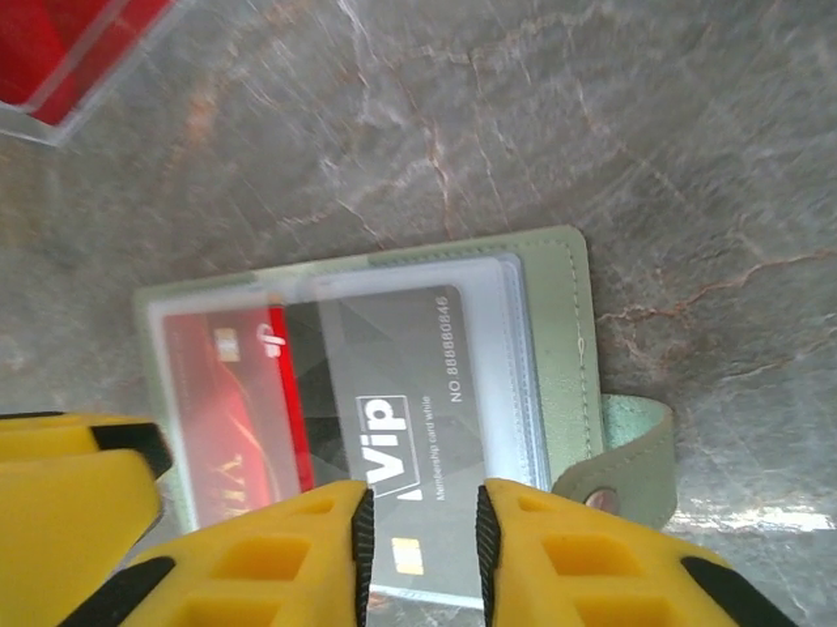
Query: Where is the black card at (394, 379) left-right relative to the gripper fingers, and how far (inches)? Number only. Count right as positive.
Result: -0.3
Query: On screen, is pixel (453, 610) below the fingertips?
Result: yes
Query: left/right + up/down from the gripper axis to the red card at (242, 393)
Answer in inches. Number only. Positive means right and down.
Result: -2.3, 1.0
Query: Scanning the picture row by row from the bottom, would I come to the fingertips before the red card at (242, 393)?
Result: yes
